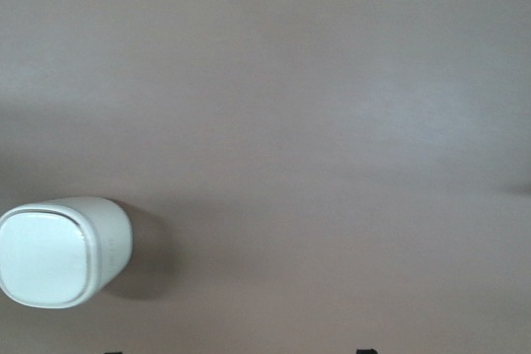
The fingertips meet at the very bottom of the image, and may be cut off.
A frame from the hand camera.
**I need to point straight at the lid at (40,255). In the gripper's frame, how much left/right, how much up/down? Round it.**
Left 27 centimetres, then down 4 centimetres

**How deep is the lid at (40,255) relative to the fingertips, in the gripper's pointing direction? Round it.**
About 31 centimetres

